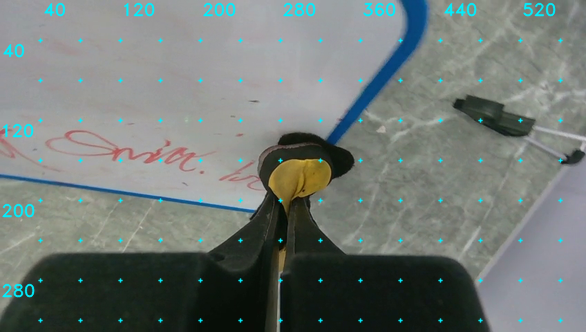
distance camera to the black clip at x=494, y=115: 260 mm
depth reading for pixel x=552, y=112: 307 mm
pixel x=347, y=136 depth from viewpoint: 263 mm
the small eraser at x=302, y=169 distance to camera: 126 mm
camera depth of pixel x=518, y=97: 295 mm
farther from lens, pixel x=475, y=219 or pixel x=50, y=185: pixel x=475, y=219
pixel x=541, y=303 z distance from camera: 298 mm
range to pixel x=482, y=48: 277 mm
